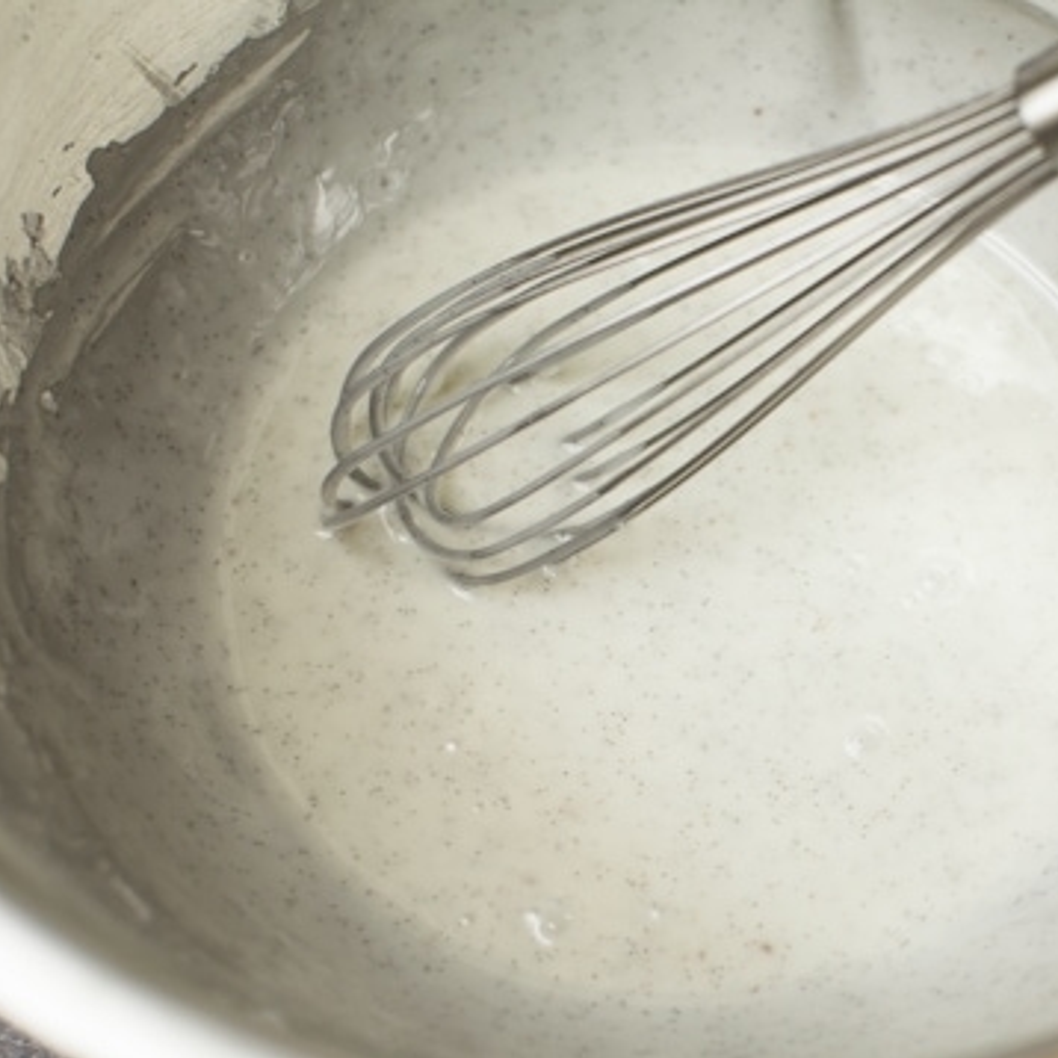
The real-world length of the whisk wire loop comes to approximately 5 inches.
